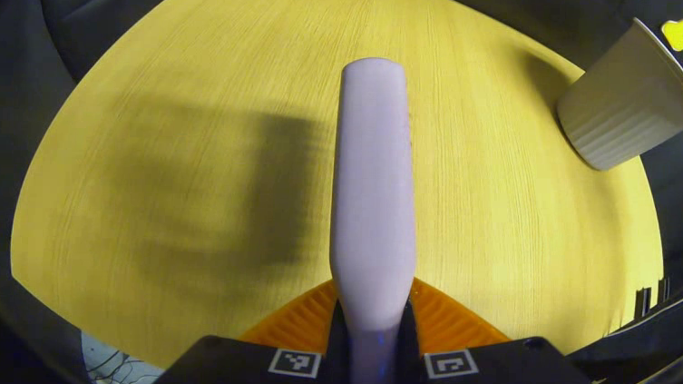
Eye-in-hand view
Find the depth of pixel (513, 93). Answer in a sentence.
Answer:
That's 15.1 in.
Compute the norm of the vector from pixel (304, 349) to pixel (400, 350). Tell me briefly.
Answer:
1.3 in or so.
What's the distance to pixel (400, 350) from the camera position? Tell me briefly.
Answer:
3.6 in from the camera.
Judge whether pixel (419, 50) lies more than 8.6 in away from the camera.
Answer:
yep
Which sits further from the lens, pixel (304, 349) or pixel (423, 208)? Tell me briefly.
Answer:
Pixel (423, 208), I'd say.
